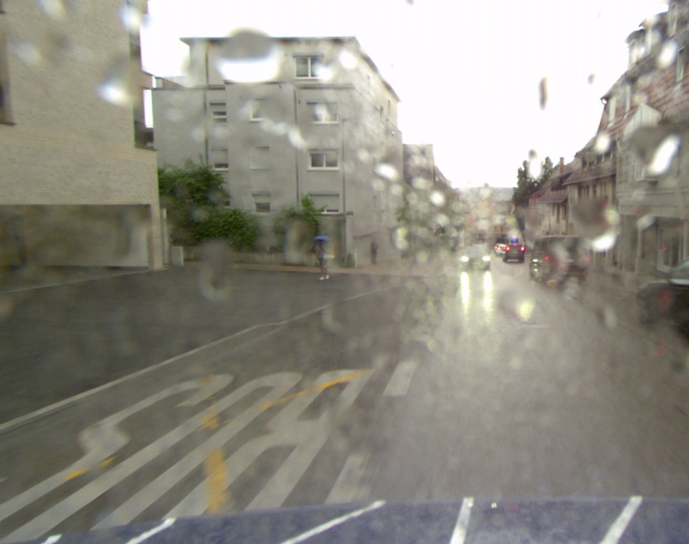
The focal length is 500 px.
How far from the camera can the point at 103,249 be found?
2247 cm

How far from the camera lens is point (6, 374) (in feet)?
25.0

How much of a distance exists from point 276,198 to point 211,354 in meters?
23.1

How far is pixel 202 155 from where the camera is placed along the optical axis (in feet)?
108

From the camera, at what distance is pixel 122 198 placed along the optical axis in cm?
2015

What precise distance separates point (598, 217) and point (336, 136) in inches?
794

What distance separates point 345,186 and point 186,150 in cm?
984

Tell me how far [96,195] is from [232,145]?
42.4ft

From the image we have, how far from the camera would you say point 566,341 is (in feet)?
25.4

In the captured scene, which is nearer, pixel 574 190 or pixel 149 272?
pixel 149 272

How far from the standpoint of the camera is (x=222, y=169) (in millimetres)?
32752

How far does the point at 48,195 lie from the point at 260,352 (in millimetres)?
11359

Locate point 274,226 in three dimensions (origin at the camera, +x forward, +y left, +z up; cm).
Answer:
(2903, 336, 253)

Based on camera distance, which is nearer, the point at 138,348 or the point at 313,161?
the point at 138,348

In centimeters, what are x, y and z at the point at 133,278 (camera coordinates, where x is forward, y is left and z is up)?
(2007, 699, -18)

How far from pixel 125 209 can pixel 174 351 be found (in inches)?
592

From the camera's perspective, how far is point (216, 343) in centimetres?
905

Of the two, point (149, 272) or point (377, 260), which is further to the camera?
point (377, 260)

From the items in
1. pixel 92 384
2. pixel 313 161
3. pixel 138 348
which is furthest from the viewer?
pixel 313 161

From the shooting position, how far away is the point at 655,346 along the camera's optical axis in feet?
23.3

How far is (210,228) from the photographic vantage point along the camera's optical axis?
29316 millimetres

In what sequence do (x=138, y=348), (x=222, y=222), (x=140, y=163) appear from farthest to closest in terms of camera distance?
1. (x=222, y=222)
2. (x=140, y=163)
3. (x=138, y=348)

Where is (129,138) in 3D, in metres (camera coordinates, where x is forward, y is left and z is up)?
(20.47, 7.35, 4.91)
